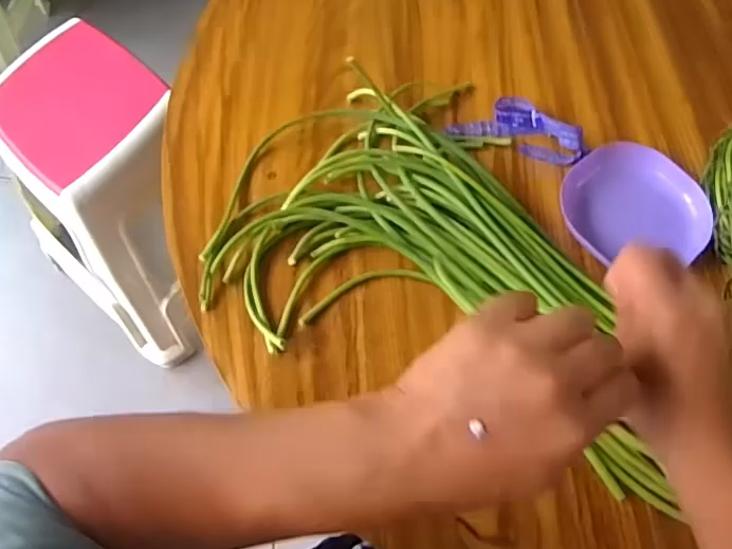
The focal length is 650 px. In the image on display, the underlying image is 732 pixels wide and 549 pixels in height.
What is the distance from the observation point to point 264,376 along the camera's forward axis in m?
0.485

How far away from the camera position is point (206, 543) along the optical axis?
29.2 cm

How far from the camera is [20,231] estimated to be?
1340 mm

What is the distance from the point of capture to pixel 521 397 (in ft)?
0.900

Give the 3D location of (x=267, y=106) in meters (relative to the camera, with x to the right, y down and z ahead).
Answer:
(-0.098, -0.153, 0.601)

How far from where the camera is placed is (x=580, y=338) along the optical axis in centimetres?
28.7

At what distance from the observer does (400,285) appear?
20.43 inches

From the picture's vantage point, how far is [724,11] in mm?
684

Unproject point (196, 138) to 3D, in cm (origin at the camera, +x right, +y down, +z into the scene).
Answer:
(-16.2, -11.7, 58.5)

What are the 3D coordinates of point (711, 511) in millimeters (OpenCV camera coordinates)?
(173, 135, 299)

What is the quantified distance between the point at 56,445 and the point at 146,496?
53 millimetres

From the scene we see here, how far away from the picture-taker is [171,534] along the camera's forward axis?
28.7 centimetres

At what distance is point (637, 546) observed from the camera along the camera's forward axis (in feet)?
1.362
